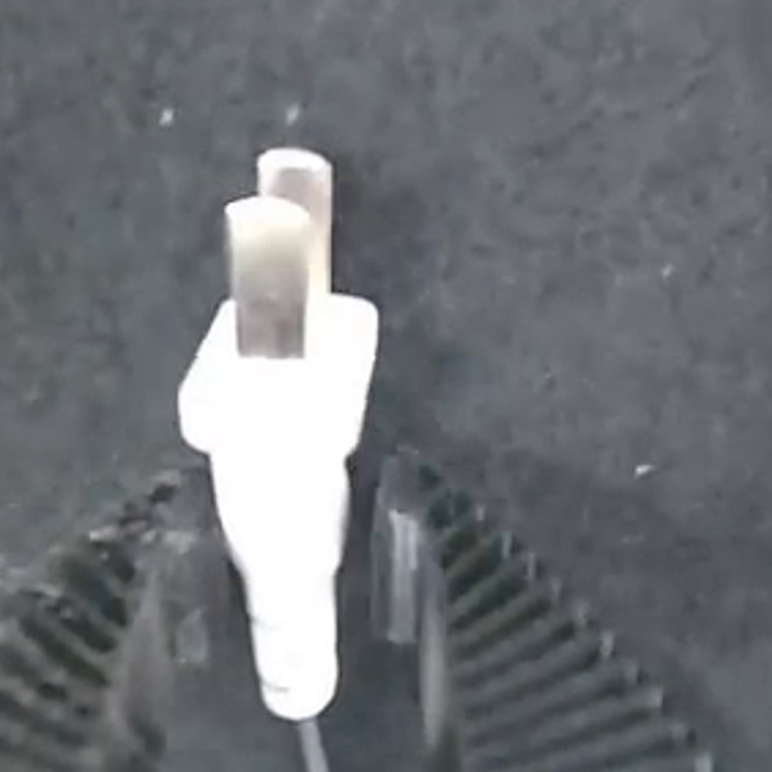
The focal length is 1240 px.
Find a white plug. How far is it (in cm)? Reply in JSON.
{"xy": [272, 398], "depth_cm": 10.7}
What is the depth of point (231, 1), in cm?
10.7
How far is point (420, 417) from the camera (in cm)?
12.1
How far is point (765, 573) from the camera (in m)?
0.128
